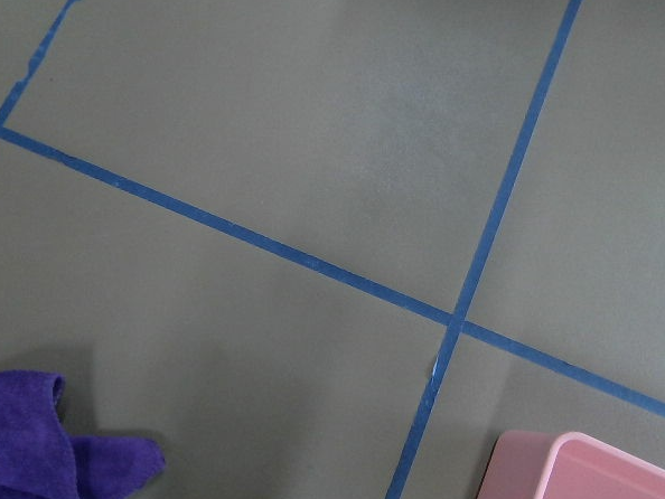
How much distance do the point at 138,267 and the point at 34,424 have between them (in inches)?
5.01

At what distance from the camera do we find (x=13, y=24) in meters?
0.437

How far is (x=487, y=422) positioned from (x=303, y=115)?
28.2cm

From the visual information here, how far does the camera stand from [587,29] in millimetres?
462

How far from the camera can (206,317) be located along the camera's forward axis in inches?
15.54

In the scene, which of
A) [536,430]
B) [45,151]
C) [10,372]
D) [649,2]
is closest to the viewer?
[10,372]

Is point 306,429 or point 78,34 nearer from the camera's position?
point 306,429

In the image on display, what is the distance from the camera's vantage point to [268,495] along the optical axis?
1.217 ft

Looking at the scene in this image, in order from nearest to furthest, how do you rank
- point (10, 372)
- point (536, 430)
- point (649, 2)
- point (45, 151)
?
point (10, 372) < point (536, 430) < point (45, 151) < point (649, 2)

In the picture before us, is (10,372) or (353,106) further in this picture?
(353,106)

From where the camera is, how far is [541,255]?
1.369 ft

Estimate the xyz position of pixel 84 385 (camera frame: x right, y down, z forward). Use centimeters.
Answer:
(-18.3, 10.1, 38.0)

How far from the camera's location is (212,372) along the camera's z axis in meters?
0.387

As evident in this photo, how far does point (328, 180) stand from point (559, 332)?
0.217m

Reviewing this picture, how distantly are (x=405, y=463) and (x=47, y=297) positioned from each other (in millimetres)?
297

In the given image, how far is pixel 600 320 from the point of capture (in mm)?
408

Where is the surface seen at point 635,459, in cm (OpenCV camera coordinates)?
(16.7, 11.6, 28.5)

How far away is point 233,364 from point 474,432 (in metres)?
0.187

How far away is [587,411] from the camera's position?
15.45 inches

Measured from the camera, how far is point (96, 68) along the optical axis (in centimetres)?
43.2

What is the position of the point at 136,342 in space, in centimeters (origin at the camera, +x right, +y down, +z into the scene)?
(-14.8, 7.0, 38.8)

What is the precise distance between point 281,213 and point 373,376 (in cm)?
14.6
